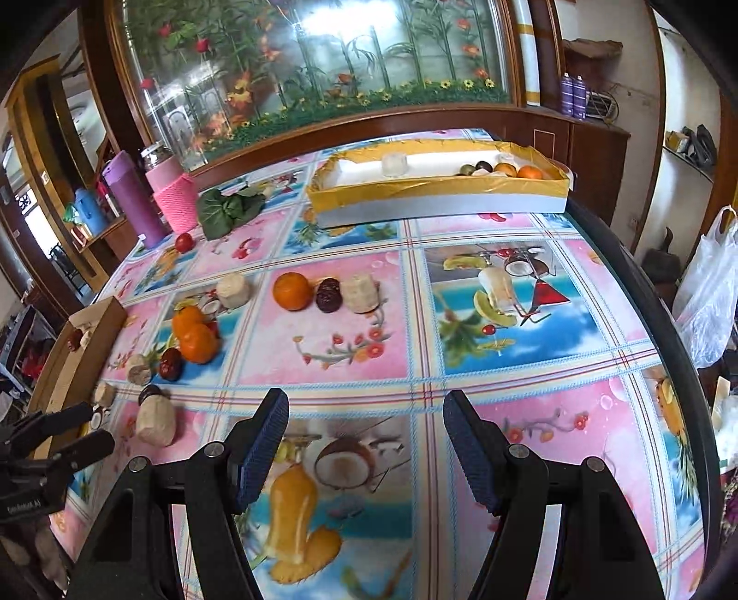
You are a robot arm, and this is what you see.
In the image, to move the dark plum to the yellow-rimmed tray at pixel (438,192), is the direction down or up?
up

To be placed on the yellow-rimmed tray at pixel (438,192), does the pale chunk have to go down or up in the frame?
up

With the gripper camera view in mind, would the pale chunk be wider than 14 millimeters?
yep

